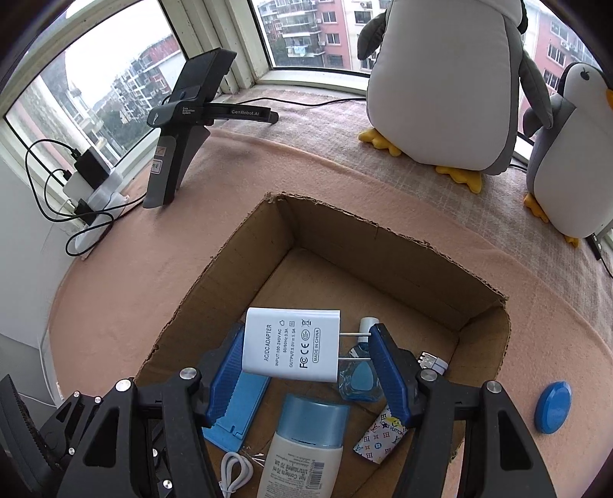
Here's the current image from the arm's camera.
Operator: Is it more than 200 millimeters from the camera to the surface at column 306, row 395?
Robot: No
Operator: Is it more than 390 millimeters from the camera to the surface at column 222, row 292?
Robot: No
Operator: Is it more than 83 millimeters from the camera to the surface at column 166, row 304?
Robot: Yes
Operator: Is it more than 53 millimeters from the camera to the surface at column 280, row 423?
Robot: Yes
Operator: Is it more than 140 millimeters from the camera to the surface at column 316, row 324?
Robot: No
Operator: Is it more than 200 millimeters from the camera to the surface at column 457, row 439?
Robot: No
